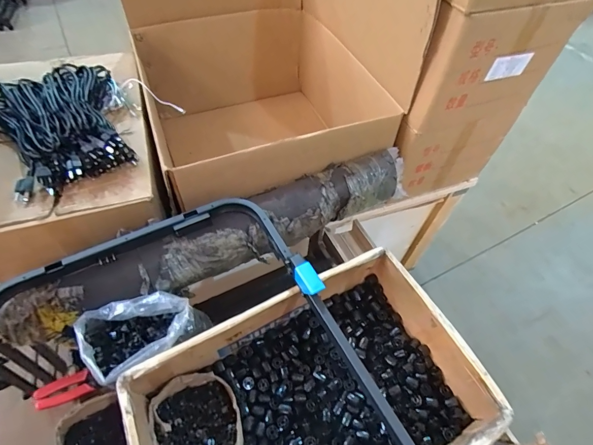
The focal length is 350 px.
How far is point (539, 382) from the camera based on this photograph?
136.5 cm

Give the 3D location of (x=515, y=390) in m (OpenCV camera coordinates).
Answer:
(0.871, 0.669, 1.367)

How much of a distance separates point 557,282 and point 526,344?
15.65 inches

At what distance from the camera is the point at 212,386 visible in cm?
65.8

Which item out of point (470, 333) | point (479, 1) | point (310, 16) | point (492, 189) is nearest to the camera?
point (479, 1)

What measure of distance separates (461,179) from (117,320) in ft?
3.118

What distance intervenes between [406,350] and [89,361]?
557mm

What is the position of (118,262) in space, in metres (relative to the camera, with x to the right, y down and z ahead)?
(-0.321, 0.073, 0.631)

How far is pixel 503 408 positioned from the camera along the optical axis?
1.712ft

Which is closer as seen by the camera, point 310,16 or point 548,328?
point 310,16

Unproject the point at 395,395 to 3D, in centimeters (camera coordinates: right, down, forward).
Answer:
(18.3, 31.8, 63.7)

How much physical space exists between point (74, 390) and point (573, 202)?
7.709 ft

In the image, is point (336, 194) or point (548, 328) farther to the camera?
point (548, 328)

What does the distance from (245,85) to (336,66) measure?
30.9 cm

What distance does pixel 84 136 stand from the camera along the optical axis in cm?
68.9

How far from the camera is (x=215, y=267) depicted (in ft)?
2.249

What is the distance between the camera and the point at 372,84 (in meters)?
1.152

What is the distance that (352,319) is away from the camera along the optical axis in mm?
705

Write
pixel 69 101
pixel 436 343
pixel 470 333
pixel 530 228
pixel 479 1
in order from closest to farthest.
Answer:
pixel 479 1, pixel 436 343, pixel 69 101, pixel 470 333, pixel 530 228

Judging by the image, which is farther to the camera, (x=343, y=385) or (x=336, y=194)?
(x=336, y=194)

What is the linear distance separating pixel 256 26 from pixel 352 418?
1.066 meters

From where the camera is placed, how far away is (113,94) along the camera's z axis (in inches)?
31.04

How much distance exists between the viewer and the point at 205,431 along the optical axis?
0.610 meters
